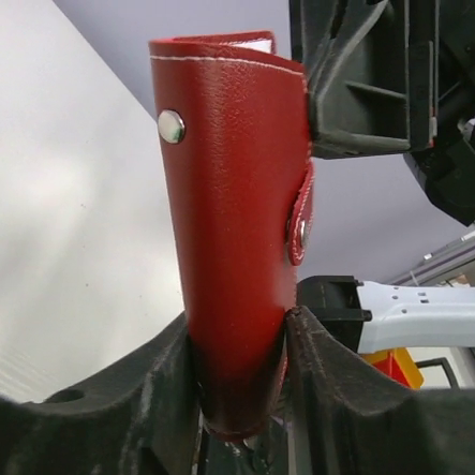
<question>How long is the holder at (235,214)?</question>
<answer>Maybe 10.1 cm.</answer>
